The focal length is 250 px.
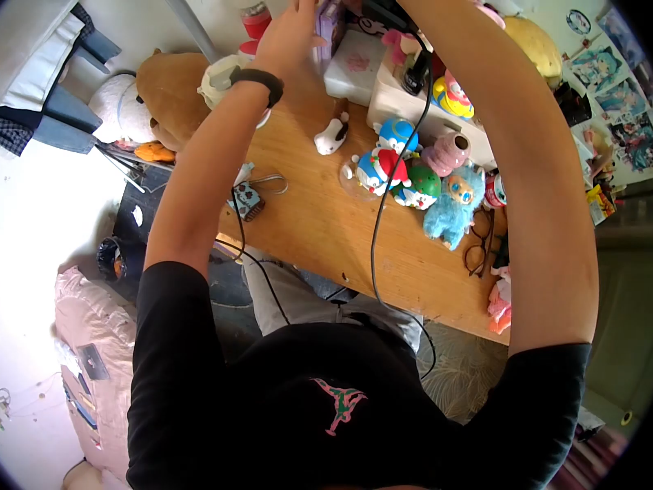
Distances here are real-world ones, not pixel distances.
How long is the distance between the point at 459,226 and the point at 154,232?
455 mm

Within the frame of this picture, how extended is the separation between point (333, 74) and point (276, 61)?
14.5 centimetres

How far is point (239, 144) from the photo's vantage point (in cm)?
26.2

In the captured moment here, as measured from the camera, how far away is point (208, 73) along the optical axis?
12.07 inches

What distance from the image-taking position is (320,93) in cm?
43.1

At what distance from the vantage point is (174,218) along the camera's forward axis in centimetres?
21.5

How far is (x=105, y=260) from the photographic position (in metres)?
0.927

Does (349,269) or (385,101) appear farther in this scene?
(349,269)

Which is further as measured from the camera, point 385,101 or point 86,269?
point 86,269

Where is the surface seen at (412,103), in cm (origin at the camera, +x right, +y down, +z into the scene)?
(12.9, -20.2, 31.0)

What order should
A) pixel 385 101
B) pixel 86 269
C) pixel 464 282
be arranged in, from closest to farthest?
pixel 385 101
pixel 464 282
pixel 86 269

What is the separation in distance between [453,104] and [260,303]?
602mm

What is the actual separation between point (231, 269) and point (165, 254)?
38.76 inches

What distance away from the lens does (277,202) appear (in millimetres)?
450

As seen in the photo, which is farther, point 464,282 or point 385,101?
point 464,282

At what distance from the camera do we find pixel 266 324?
624 millimetres

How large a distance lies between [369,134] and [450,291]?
33.8 cm

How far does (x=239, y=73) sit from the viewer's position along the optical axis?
9.99 inches

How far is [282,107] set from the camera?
44.5 cm

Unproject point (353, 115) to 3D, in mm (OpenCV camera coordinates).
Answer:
(56, -249, 439)

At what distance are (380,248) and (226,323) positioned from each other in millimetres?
1039

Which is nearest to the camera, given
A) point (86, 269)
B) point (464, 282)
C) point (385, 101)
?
point (385, 101)

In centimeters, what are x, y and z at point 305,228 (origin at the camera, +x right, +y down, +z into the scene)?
(-3.8, -3.0, 45.0)
